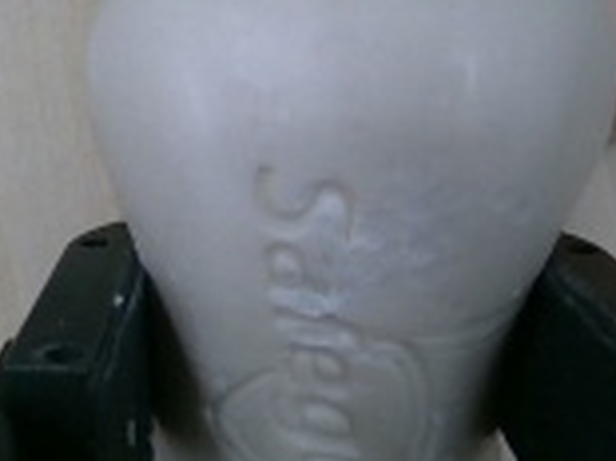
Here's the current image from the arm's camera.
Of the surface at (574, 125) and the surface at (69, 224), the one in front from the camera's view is the surface at (574, 125).
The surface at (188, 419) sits 9 cm from the camera.
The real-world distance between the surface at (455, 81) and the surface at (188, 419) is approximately 4 cm.
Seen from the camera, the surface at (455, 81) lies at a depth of 7 cm.
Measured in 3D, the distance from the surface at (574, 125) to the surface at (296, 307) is 3 cm.
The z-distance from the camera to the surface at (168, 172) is 7 cm.
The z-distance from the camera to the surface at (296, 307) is 8 cm.
